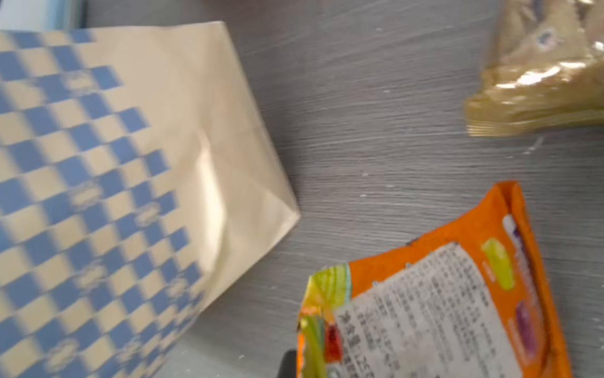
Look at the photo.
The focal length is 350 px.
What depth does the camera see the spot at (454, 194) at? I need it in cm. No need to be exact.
21
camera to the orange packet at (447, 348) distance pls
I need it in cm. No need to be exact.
10
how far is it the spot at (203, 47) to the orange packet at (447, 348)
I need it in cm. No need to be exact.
21
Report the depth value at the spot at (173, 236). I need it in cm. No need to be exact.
21
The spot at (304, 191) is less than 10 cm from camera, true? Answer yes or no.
No
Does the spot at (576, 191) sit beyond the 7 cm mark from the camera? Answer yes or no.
Yes
